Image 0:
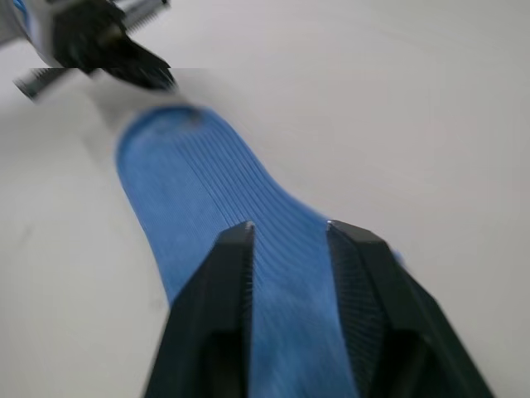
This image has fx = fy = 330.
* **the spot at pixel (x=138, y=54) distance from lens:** 215 mm
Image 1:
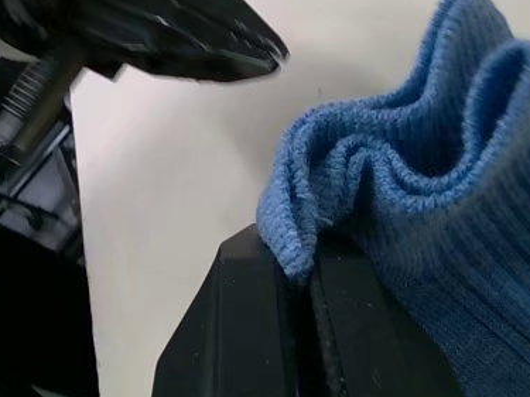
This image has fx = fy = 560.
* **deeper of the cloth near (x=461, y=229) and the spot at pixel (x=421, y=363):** the cloth near (x=461, y=229)
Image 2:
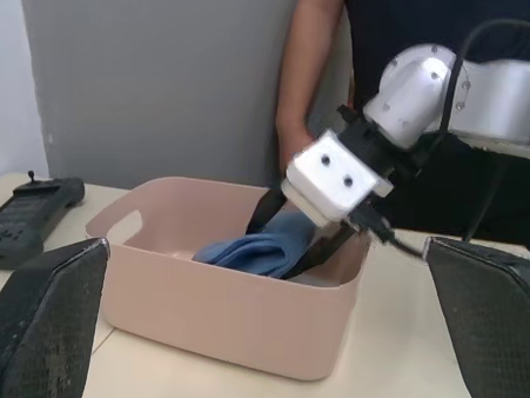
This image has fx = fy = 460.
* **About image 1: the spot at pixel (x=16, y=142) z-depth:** 173 mm
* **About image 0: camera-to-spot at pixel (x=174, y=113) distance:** 251 mm
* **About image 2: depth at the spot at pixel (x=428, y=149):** 342 mm
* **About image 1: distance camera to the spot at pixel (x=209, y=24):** 145 mm
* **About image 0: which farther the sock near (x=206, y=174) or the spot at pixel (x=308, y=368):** the sock near (x=206, y=174)
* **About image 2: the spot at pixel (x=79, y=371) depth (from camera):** 78 mm
